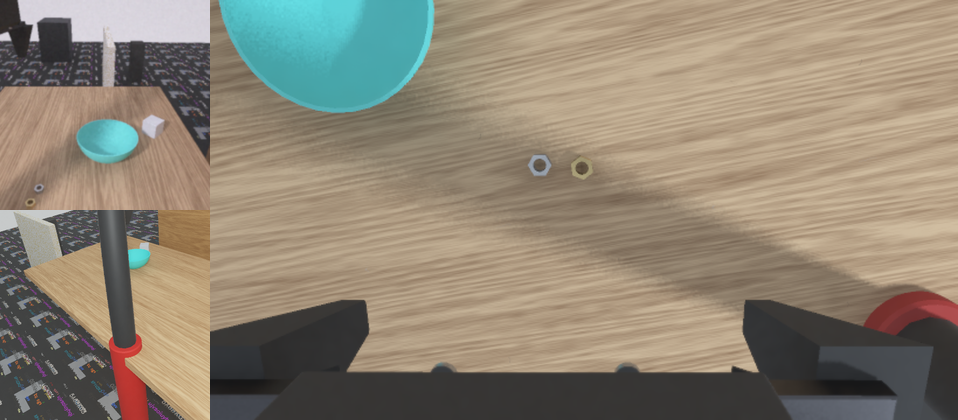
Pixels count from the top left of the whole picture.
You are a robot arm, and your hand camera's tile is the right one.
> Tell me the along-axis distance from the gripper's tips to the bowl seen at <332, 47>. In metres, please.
0.250 metres.
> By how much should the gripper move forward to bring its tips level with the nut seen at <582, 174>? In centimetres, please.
24.6 centimetres.
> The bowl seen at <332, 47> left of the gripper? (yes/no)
Yes.
